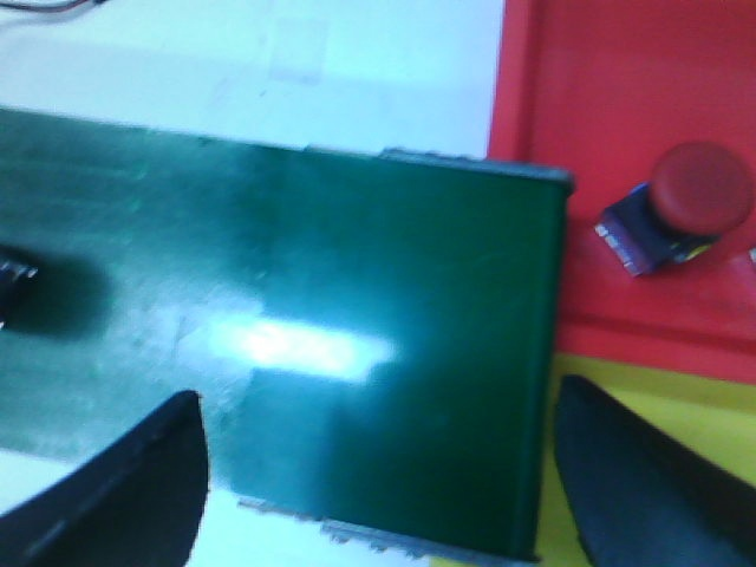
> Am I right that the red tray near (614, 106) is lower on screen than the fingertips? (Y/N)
N.
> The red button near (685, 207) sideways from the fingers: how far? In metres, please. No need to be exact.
It comes to 0.11 metres right.
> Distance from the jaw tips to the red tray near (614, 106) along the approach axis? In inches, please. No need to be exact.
Around 9 inches to go.
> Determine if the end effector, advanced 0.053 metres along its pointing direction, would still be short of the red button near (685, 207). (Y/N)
Y
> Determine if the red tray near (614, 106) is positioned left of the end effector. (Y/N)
N
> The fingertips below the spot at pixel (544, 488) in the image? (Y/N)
N.
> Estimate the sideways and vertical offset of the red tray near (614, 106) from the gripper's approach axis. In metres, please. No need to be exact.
Go 0.13 metres right and 0.04 metres up.
